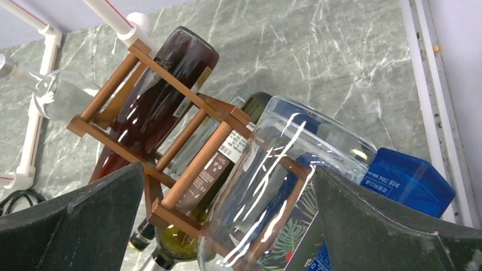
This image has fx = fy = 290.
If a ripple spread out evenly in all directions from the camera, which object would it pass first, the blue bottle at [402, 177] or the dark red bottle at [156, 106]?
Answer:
the blue bottle
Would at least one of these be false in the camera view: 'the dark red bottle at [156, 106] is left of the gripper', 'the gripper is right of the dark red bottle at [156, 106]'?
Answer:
no
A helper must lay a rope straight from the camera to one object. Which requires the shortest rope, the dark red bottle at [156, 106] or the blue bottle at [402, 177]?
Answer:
the blue bottle
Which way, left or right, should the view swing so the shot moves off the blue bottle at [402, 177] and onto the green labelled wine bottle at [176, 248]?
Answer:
left
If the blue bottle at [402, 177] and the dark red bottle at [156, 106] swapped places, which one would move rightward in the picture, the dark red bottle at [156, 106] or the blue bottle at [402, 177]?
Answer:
the dark red bottle
